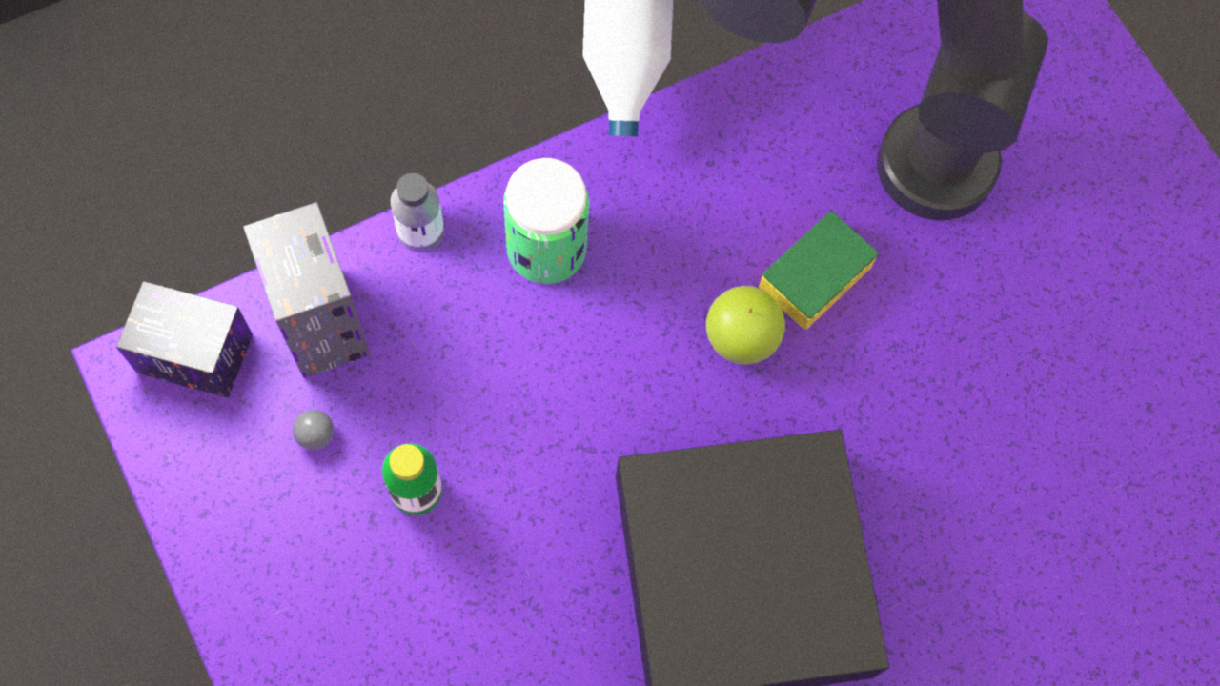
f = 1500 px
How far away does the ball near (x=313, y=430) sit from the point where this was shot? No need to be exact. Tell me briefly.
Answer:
5 feet.
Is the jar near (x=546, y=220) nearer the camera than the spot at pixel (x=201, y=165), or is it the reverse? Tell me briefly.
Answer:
It's the jar near (x=546, y=220).
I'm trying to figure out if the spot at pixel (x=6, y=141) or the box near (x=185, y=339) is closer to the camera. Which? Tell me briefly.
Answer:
The box near (x=185, y=339) sits closer.
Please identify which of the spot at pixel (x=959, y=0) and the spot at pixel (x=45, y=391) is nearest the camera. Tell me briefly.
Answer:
The spot at pixel (x=959, y=0), I think.
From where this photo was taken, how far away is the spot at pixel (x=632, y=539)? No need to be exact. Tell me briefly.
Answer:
Maybe 4 feet.
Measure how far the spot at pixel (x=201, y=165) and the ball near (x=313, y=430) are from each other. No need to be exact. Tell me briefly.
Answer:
Approximately 4 feet.
